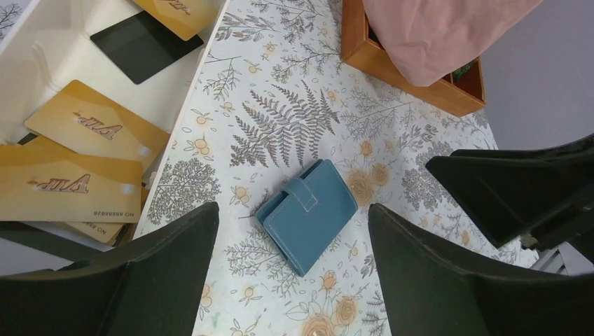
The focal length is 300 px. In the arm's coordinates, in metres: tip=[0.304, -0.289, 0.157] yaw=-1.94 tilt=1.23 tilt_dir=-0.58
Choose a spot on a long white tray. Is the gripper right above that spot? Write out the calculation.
Long white tray: pixel (42, 63)
Where the gripper would land: (212, 234)
Error right in the image ≈ -0.140 m
Error up in the image ≈ 0.111 m
Image right, in the arm's axes = (cos(yaw), sin(yaw)) = (cos(-1.94), sin(-1.94)) = (-0.361, -0.933)
Image up, in the arm's axes = (-sin(yaw), cos(yaw)) = (0.933, -0.361)
Move = error right · image right + error up · image up = -0.140 · (-0.361, -0.933) + 0.111 · (0.933, -0.361) = (0.154, 0.091) m
Goal = tip + move = (0.304, -0.289) + (0.154, 0.091) = (0.458, -0.198) m
Distance to move = √(0.154² + 0.091²) = 0.179 m
Lined up (within 0.02 m)? 0.179 ≥ 0.02, so no
